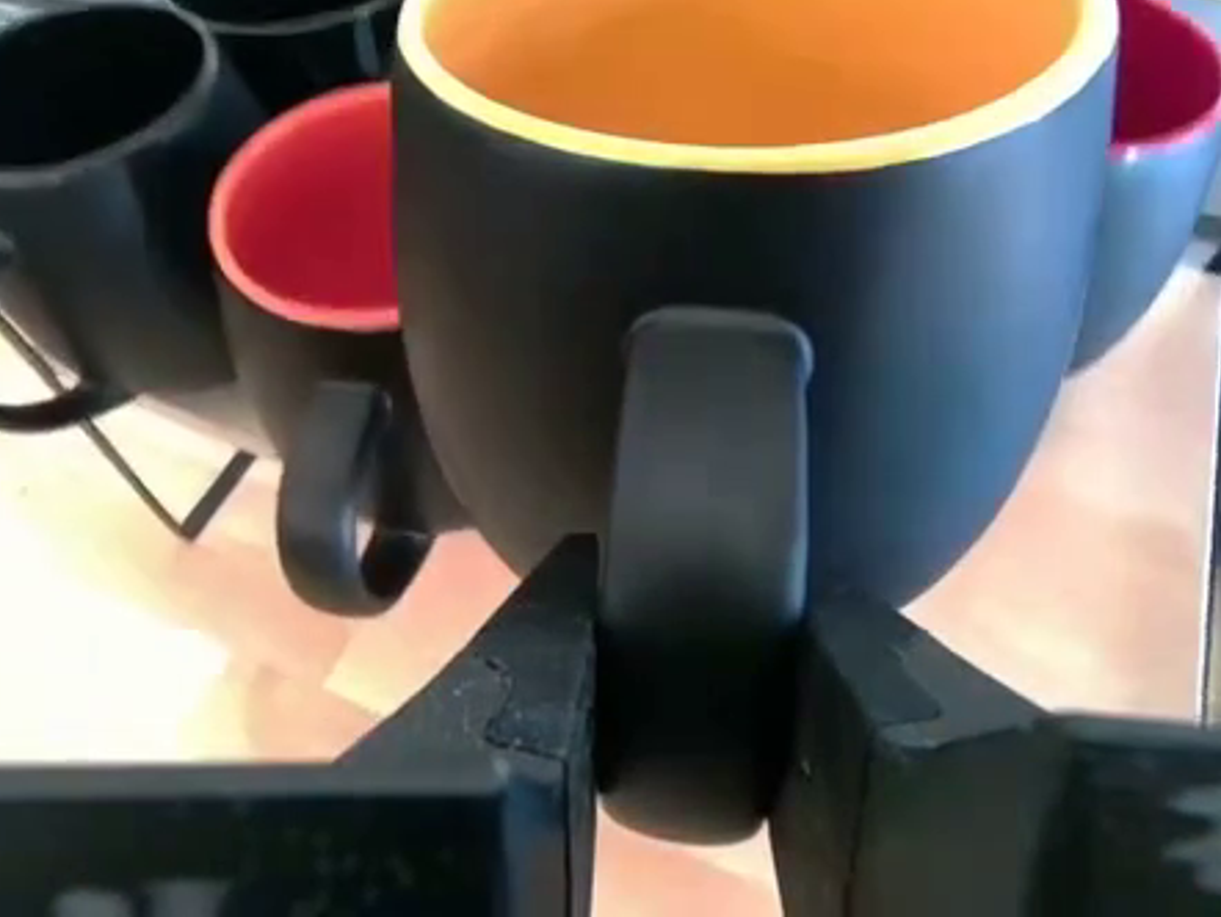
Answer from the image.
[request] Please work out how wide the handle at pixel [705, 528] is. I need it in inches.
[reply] About 0.7 inches.
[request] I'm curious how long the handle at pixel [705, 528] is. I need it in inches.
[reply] About 2.1 inches.
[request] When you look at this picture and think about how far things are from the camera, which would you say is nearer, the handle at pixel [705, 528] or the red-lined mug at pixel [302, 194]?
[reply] The handle.
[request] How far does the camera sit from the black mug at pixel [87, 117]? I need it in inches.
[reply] About 11.7 inches.
